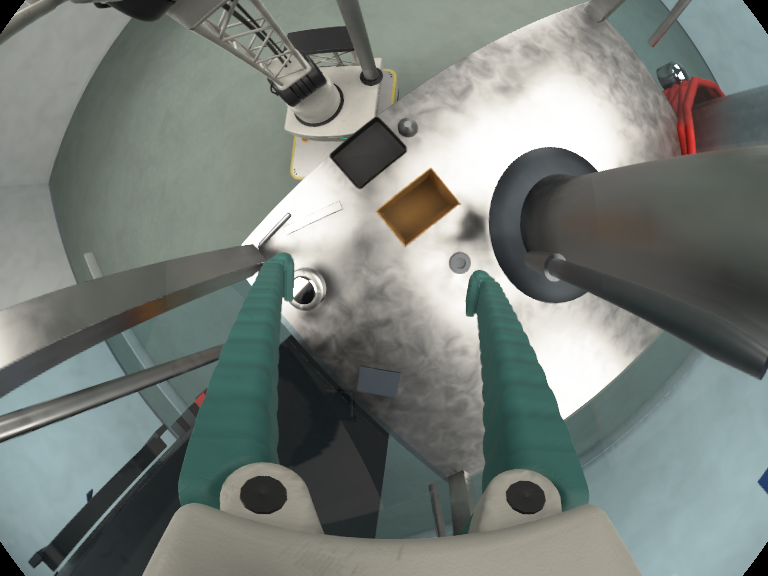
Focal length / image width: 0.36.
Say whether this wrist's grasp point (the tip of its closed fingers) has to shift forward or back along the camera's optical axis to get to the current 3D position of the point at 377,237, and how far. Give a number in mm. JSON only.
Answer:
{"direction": "forward", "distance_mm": 391}

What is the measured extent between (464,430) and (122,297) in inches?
37.71

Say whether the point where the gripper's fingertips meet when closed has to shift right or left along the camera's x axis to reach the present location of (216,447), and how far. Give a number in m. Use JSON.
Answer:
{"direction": "left", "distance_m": 0.038}

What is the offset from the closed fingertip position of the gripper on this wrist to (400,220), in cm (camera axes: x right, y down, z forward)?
(4.4, -16.1, 37.3)

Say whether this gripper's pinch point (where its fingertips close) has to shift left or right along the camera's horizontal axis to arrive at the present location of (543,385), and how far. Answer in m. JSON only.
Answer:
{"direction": "right", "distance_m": 0.065}

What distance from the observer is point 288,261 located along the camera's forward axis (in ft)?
0.88

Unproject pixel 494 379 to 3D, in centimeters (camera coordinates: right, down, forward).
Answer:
(4.8, 4.0, 10.9)

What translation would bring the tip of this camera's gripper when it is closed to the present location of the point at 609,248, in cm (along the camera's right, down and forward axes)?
(34.0, -5.2, 1.3)

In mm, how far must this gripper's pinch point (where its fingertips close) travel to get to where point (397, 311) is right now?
439

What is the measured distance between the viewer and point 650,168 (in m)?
0.23

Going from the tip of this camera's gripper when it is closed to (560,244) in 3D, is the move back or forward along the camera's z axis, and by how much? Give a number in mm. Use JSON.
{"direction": "forward", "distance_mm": 174}

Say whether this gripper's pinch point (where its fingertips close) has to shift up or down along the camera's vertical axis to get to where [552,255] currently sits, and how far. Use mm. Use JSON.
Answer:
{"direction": "up", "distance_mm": 33}

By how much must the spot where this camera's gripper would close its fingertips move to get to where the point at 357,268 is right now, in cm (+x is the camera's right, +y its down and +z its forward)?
(-6.6, -4.3, 41.5)

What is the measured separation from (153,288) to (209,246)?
5.590 feet

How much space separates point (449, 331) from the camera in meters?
0.73

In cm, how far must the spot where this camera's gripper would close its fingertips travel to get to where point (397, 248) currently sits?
40.5

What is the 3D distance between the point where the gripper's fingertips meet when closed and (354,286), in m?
0.43

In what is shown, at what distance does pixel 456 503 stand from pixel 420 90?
127.1 cm

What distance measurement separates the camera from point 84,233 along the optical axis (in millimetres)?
1904

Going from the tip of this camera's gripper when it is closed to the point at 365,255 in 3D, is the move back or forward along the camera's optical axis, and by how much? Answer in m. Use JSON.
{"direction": "forward", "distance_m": 0.405}
